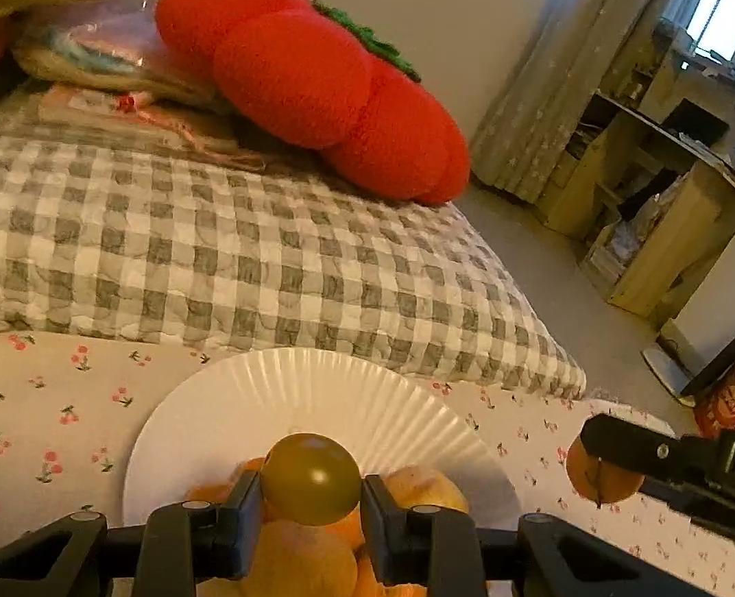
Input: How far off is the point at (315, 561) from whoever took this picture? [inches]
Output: 7.2 in
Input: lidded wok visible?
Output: nope
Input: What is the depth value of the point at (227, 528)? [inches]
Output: 3.8 in
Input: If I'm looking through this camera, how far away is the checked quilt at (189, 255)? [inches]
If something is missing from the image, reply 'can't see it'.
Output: 12.2 in
